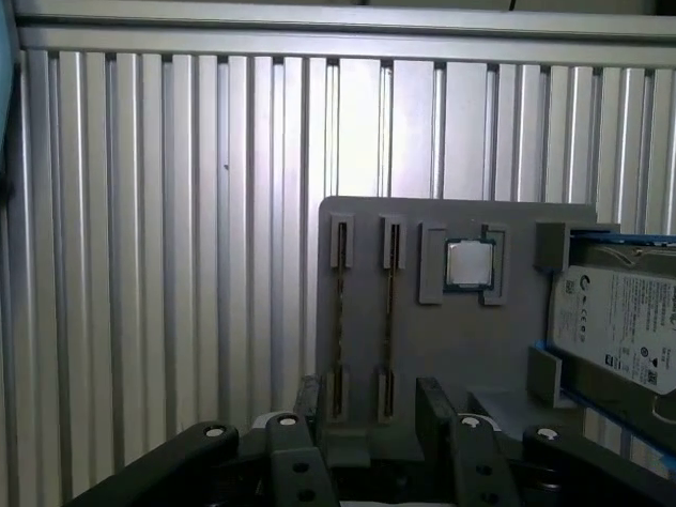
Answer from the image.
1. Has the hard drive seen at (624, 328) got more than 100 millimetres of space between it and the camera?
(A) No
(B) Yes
B
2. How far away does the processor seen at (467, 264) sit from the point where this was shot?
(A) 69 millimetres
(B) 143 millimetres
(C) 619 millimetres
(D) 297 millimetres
D
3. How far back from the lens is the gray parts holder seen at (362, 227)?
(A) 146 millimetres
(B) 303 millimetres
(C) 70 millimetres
B
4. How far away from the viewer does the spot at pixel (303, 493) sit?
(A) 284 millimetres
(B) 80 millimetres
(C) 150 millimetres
B
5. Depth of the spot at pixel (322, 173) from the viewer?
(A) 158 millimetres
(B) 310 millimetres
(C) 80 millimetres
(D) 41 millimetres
B
